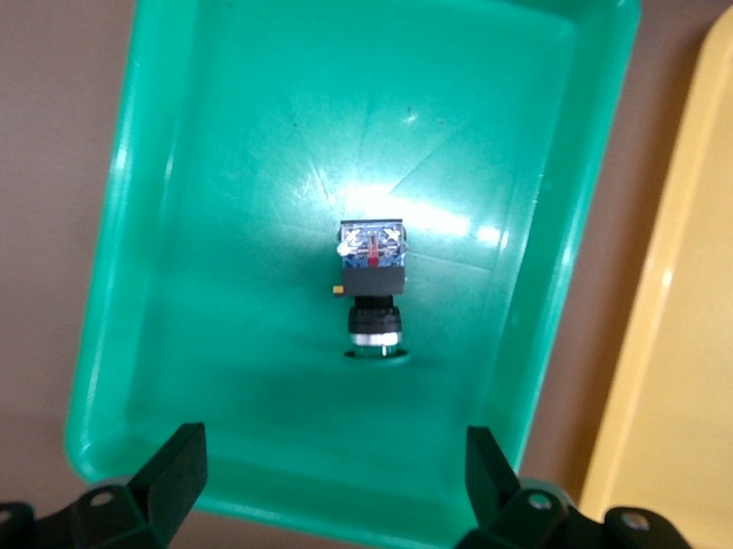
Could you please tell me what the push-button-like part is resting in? It is resting in the green tray.
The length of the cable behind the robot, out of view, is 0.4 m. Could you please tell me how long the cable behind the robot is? The cable behind the robot is 0.4 m long.
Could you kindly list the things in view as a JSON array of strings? ["green tray", "yellow tray", "push-button-like electrical component", "black gripper fingers", "brownish surface"]
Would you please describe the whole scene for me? A green tray sits on a brownish surface, with a small electrical-looking component lying near its middle. Part of a yellow tray is visible on the right, and two black gripper fingers reach in from the bottom corners. A bright light is reflected on the green tray.
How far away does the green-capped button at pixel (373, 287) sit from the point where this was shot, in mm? approximately 231mm
